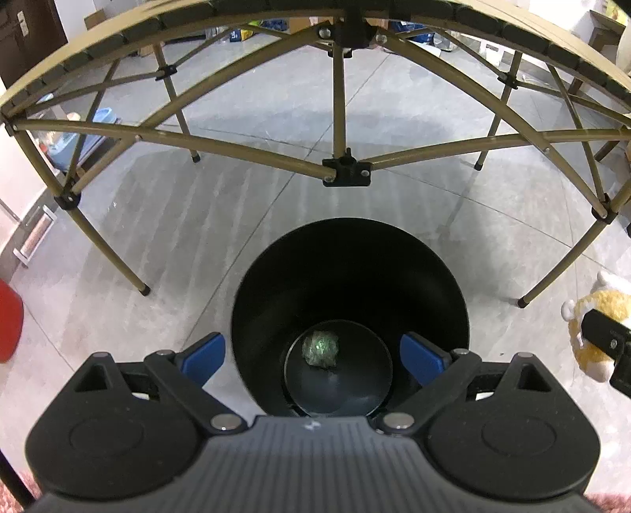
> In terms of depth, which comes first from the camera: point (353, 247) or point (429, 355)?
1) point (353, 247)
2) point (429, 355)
2) point (429, 355)
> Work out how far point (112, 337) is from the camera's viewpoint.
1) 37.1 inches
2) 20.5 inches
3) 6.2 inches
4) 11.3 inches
2) 20.5 inches
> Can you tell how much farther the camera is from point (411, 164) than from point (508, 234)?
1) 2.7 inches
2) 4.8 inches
2) 4.8 inches
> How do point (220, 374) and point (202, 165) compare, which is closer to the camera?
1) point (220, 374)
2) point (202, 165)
1) point (220, 374)
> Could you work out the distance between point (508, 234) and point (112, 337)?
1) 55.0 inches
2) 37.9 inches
2) 37.9 inches
